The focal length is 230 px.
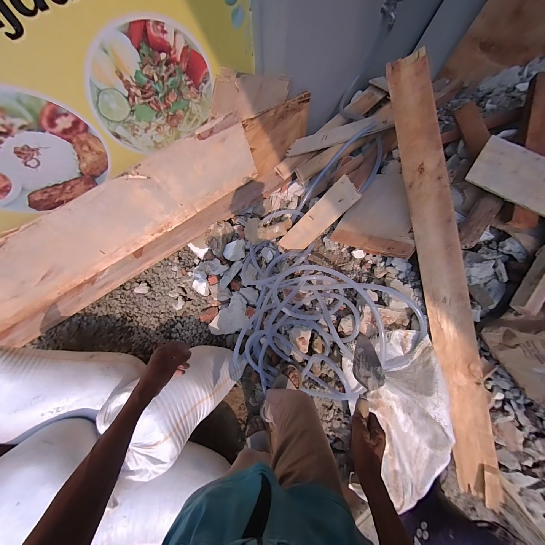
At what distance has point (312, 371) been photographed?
1.018m

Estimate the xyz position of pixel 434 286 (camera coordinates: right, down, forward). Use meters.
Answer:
(0.499, 0.042, 0.723)

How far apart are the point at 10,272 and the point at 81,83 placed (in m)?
0.758

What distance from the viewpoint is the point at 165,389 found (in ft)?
2.596

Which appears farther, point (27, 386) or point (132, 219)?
point (132, 219)

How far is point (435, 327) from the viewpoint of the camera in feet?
2.413

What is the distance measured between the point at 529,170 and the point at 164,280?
4.759ft

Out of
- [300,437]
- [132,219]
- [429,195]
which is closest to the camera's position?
[300,437]

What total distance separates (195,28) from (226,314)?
3.589 ft

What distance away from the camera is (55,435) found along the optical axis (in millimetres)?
756

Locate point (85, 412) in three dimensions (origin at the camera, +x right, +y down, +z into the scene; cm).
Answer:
(-65.9, 49.2, 82.7)

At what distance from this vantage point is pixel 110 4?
645mm

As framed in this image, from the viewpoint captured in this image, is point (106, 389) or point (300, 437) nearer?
point (300, 437)

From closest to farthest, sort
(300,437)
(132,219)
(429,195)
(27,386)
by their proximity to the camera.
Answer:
(300,437) < (429,195) < (27,386) < (132,219)

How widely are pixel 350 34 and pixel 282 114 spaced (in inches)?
15.60

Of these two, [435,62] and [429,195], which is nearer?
[429,195]

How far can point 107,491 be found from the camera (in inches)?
14.09

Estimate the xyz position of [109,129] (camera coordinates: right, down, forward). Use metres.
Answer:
(-0.604, -0.529, 0.870)

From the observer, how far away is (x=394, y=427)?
810 mm

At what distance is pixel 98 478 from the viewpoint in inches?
13.68

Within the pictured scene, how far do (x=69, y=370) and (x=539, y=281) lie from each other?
1517mm

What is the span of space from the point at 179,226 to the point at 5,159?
0.596 meters

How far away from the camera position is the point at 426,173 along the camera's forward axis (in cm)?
70.8
